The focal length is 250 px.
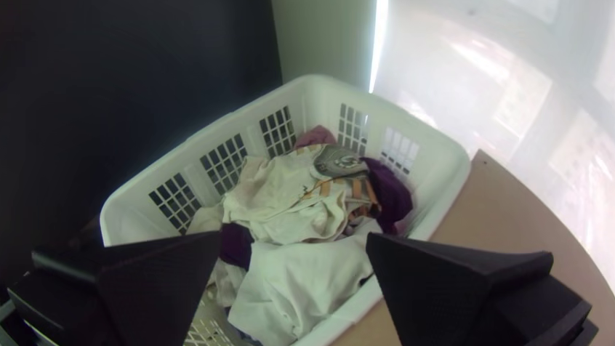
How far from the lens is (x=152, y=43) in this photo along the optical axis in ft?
2.124

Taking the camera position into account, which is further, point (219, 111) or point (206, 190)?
point (219, 111)

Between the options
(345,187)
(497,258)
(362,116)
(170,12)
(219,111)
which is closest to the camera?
(497,258)

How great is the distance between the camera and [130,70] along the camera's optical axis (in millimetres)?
638

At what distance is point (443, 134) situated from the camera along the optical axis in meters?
0.396

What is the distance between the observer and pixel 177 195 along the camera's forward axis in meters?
0.455

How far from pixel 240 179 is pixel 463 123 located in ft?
1.926

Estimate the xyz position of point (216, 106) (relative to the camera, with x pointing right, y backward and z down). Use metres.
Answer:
(-0.390, -1.002, -0.288)

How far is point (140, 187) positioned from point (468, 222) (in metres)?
0.547

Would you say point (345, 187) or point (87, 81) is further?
point (87, 81)

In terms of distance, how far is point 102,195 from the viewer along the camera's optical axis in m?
0.762

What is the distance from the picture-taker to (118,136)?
723mm

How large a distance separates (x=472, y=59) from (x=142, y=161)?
115.4 centimetres

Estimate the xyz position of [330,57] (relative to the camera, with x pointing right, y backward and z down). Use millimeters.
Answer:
(89, -857, -426)

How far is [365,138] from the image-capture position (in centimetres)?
53.5

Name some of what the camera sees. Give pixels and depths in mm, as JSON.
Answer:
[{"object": "pale wall", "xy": [325, 33], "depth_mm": 800}]

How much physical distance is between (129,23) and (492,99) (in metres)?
1.060

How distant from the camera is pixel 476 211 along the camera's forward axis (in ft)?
1.010
